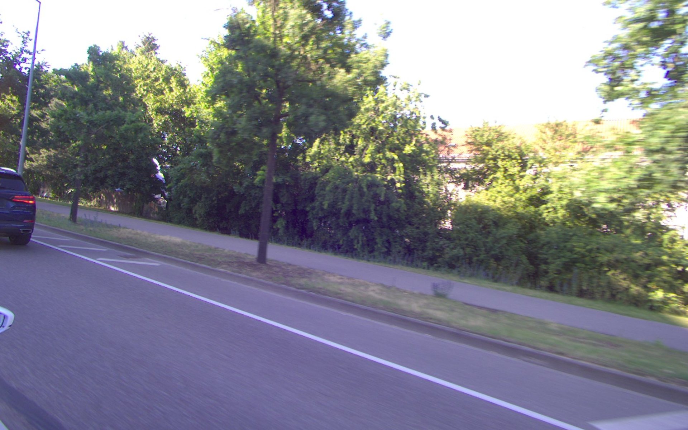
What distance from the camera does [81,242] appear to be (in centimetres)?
1035

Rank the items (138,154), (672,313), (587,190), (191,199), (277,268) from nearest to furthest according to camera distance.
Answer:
(587,190)
(277,268)
(672,313)
(191,199)
(138,154)

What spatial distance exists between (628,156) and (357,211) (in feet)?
32.1

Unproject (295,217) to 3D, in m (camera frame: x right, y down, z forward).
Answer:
(-2.85, -0.40, 19.89)

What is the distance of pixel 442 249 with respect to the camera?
15.4 metres

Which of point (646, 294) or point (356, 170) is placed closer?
point (646, 294)

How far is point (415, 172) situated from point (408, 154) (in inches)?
59.5

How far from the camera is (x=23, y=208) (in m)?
6.95

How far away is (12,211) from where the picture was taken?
7323 millimetres

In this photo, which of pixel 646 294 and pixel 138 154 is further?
pixel 138 154

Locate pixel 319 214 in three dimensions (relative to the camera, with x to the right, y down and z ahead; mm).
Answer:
(-1188, -433, 16322)

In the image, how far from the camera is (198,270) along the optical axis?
26.8 ft

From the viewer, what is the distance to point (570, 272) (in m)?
13.1

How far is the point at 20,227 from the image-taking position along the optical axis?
6852 millimetres

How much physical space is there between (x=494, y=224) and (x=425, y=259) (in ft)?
10.6

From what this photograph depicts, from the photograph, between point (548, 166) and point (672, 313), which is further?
point (548, 166)

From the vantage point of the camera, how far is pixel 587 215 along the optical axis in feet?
44.3

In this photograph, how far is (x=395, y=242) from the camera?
16.2m

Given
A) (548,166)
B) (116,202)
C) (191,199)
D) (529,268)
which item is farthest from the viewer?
(116,202)

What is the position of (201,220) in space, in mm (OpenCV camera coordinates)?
(-8971, -261, 22100)

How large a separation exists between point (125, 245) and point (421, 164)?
13.3m

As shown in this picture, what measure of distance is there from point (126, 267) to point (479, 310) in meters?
7.65

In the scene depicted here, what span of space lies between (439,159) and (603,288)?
1075cm
